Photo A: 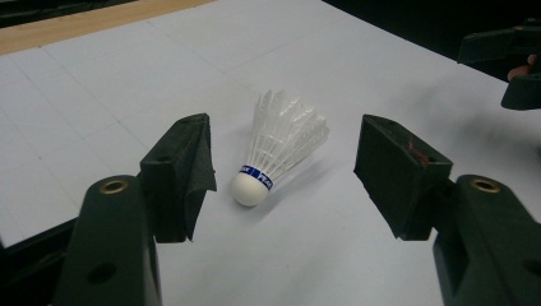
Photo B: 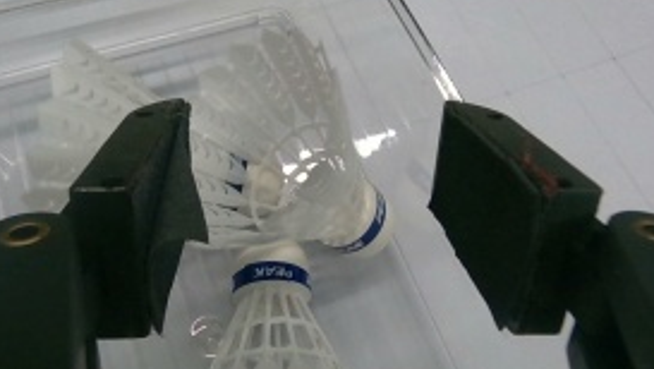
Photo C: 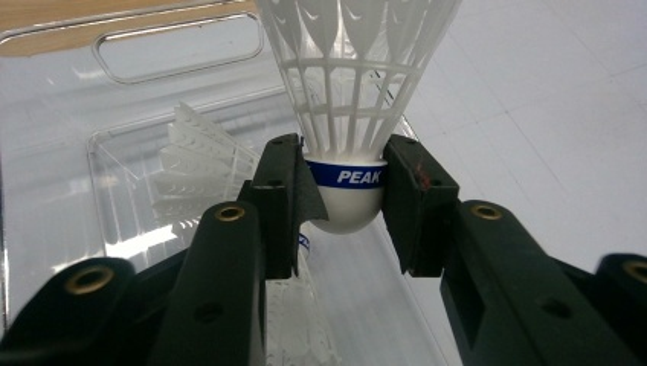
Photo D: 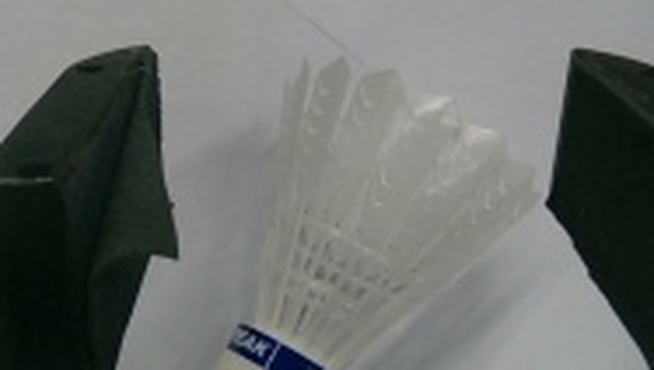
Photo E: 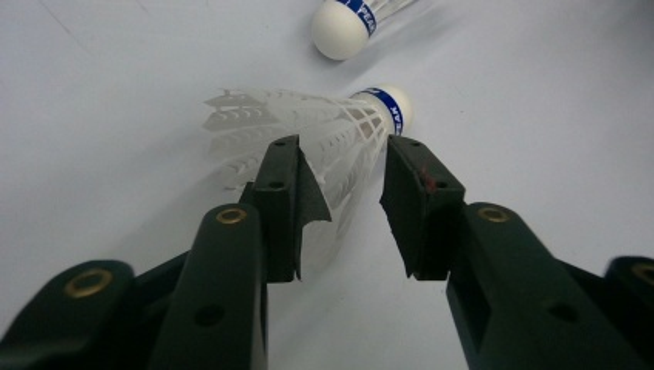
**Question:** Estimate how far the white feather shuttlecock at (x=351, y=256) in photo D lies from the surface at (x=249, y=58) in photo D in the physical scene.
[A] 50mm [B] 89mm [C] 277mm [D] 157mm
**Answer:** B

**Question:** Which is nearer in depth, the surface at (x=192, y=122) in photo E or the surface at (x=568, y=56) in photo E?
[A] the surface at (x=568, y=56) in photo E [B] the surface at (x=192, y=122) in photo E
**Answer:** B

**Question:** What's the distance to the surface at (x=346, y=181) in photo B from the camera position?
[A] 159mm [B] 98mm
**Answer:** A

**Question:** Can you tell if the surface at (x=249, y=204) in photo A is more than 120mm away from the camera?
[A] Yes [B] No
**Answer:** A

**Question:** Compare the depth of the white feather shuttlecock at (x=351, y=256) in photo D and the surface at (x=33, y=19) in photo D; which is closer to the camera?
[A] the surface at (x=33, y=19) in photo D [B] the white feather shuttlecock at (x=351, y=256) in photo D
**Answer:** B

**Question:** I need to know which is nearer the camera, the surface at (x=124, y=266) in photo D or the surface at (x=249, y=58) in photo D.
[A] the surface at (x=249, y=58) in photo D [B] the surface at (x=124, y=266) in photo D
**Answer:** B

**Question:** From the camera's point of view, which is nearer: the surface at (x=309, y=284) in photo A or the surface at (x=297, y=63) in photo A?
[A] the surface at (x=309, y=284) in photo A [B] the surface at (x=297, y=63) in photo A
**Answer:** A

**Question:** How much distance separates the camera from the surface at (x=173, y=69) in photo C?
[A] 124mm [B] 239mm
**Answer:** B

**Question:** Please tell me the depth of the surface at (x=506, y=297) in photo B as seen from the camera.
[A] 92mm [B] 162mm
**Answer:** A

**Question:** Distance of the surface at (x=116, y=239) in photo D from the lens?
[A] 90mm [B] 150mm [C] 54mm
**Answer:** A

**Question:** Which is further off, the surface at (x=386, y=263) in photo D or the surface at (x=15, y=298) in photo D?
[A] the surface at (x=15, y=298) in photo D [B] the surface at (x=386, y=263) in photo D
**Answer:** B

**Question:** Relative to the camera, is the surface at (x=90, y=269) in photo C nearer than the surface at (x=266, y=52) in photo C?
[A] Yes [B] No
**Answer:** A

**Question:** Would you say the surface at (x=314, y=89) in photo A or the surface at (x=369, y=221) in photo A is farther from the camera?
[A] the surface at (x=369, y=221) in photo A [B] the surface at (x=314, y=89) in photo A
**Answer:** B

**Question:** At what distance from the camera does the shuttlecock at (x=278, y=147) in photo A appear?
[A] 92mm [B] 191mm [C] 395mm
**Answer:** B

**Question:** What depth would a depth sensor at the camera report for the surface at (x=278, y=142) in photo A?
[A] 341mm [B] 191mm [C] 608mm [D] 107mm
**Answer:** B

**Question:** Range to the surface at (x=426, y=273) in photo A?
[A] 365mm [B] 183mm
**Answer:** B

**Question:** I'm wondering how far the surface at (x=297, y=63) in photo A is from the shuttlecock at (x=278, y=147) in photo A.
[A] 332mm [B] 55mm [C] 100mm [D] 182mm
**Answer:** D

